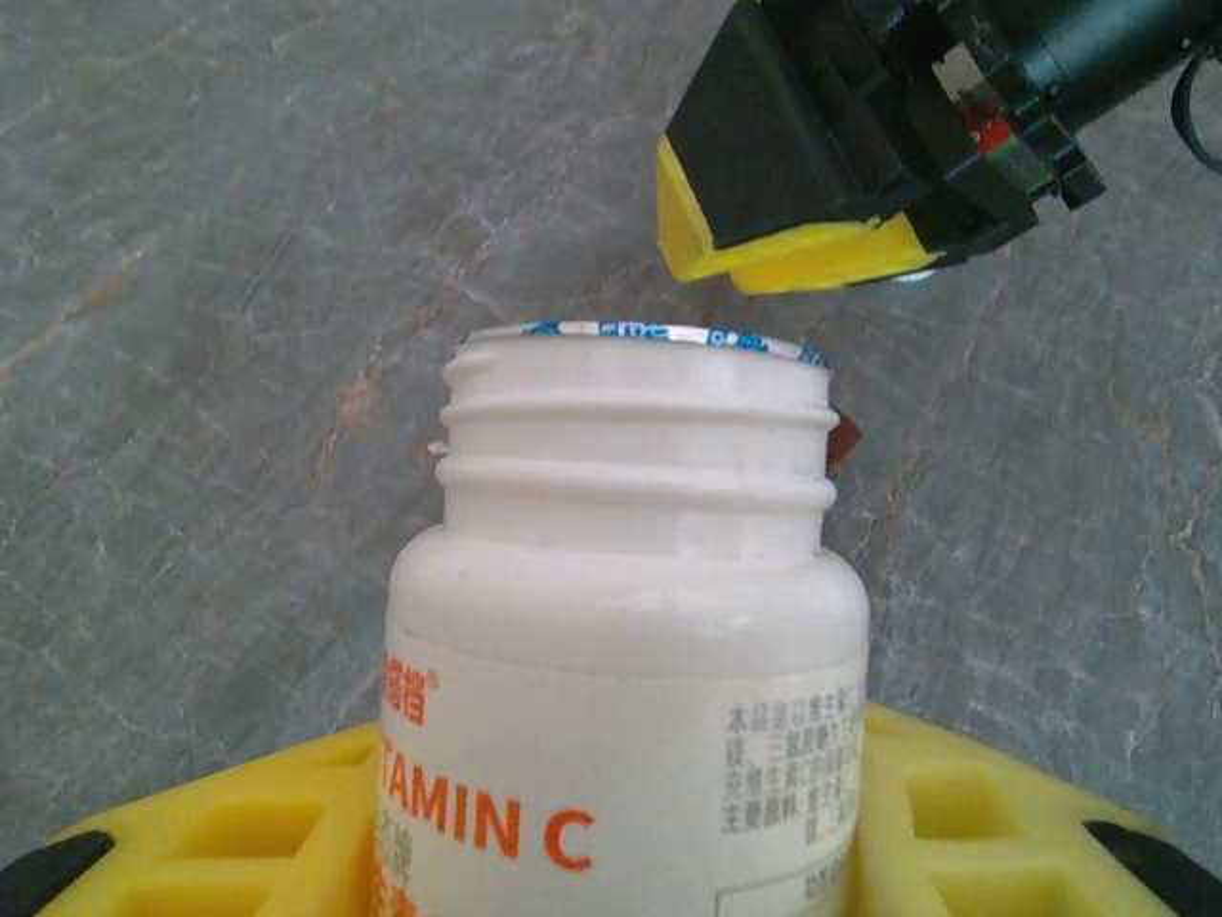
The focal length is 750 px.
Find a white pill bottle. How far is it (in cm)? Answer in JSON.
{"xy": [625, 669], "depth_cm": 5.4}
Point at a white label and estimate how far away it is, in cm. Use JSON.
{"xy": [545, 793], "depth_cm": 5.4}
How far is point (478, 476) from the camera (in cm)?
6.1
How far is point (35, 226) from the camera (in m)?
0.268
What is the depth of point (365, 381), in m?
0.248
